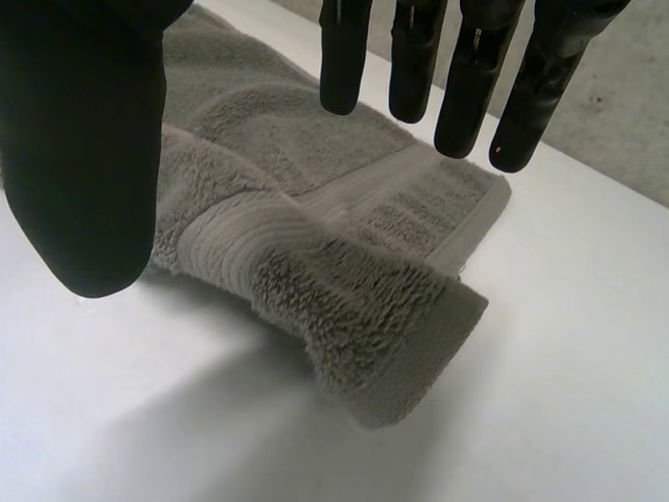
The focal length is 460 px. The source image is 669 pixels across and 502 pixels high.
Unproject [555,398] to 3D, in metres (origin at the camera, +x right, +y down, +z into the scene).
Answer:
(0.111, 0.074, 0.231)

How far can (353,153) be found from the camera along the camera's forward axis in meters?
0.366

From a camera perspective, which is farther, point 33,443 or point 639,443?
point 639,443

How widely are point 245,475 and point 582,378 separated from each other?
187mm

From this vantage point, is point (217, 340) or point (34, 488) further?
point (217, 340)

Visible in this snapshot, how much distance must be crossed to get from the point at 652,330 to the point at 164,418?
0.311 metres

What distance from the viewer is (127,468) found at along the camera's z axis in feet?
0.490

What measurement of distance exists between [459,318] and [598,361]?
15.7 centimetres

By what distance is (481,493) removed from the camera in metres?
0.180

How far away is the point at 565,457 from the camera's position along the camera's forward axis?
20.6cm

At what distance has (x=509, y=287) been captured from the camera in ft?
0.976

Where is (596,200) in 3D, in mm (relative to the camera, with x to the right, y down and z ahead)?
(286, -56, 498)

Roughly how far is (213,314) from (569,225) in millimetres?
341

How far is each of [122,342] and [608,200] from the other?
1.709 feet

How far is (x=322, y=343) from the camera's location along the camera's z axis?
0.499 ft

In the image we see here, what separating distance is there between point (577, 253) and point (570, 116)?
0.319 meters

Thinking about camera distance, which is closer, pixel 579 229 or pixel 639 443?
pixel 639 443

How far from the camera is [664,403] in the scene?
253 millimetres

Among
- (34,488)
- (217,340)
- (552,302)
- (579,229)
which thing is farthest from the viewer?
(579,229)

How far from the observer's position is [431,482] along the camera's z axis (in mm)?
177

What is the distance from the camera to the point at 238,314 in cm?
21.1

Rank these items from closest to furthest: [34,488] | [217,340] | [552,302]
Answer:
[34,488] < [217,340] < [552,302]

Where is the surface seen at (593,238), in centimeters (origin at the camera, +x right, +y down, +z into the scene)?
(23.1, -1.1, 40.7)
